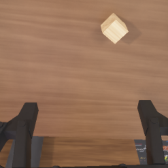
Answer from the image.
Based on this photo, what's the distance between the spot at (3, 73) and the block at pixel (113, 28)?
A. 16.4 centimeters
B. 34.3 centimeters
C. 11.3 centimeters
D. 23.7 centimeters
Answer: A
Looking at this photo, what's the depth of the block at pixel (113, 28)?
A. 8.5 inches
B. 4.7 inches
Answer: A
